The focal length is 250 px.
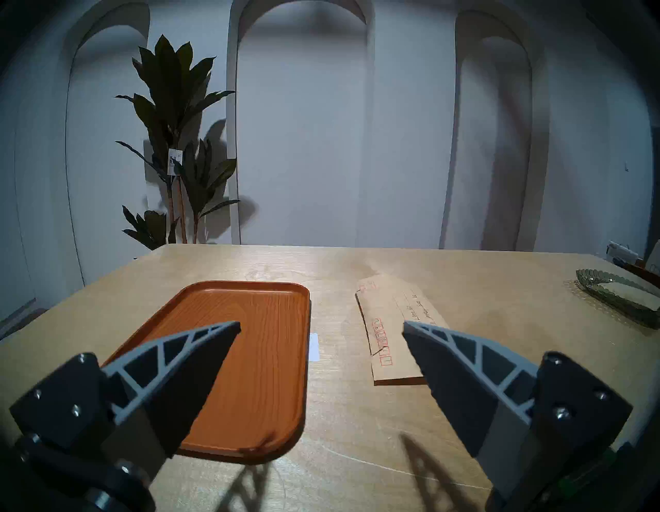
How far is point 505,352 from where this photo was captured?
0.070m

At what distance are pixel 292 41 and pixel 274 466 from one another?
1839 millimetres

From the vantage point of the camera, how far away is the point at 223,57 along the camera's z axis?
1.158 metres

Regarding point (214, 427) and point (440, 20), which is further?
point (440, 20)

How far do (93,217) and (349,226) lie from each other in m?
1.774

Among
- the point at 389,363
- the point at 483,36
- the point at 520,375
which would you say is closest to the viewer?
the point at 520,375

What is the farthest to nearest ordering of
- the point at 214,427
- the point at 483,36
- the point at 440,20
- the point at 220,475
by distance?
the point at 483,36
the point at 440,20
the point at 214,427
the point at 220,475

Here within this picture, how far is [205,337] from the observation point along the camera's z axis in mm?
88

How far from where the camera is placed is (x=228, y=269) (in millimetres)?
431

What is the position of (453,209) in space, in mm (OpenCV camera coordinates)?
(898, -313, 1702)

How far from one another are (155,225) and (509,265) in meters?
1.261

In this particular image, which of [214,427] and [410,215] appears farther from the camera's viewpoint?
[410,215]

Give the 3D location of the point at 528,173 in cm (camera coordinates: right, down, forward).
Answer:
(150.7, -60.0, 164.3)

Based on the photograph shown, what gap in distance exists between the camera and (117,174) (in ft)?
4.686

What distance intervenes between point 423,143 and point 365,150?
340mm

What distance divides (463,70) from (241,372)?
206.2cm

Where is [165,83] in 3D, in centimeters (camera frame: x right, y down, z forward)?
(-68.5, -73.3, 92.2)

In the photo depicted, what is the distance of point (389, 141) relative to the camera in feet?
4.509

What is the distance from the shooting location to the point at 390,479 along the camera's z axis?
123 mm

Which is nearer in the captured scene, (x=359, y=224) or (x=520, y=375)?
(x=520, y=375)

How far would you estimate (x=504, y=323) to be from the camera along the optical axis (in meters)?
0.283

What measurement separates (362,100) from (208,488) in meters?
1.729

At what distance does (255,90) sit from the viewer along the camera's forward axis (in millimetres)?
1392
